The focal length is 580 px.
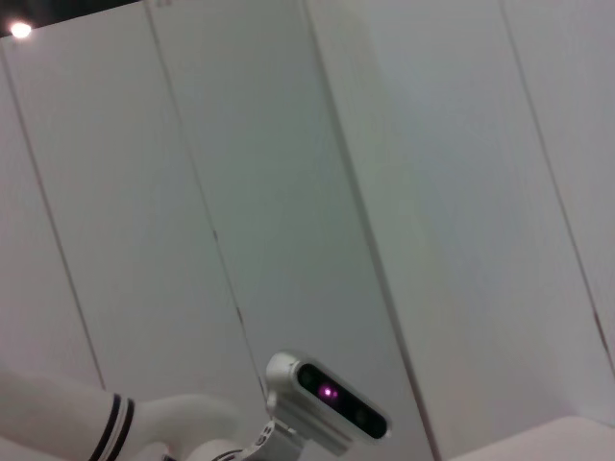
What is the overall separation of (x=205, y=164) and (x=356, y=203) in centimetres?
38.0

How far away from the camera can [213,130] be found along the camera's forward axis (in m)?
1.406

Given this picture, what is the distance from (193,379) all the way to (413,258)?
658mm

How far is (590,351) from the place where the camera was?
2.185ft

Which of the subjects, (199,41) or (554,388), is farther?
(199,41)

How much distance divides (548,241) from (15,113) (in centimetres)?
124.3

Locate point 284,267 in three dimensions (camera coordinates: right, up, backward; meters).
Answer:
(-0.071, -0.086, -1.422)

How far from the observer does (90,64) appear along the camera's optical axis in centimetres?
139.2

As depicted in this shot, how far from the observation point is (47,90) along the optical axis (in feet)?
4.564

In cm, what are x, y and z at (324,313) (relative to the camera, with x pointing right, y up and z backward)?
(2.6, -19.9, -142.7)

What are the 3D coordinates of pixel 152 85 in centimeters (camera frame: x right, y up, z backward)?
(-38.6, 35.1, -139.8)

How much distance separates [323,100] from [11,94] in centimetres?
74.1

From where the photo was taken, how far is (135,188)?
1.408m

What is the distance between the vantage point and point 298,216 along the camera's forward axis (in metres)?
1.417

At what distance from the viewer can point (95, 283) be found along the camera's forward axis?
1.413 m

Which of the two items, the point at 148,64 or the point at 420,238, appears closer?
the point at 420,238

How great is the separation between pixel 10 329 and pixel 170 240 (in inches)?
17.16

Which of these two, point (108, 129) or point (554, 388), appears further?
point (108, 129)

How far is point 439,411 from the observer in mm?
1234

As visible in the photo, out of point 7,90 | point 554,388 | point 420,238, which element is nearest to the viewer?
point 554,388

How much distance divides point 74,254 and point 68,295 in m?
0.101

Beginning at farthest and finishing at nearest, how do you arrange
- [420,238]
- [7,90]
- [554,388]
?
[7,90] > [420,238] > [554,388]

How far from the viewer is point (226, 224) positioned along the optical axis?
1.416 meters
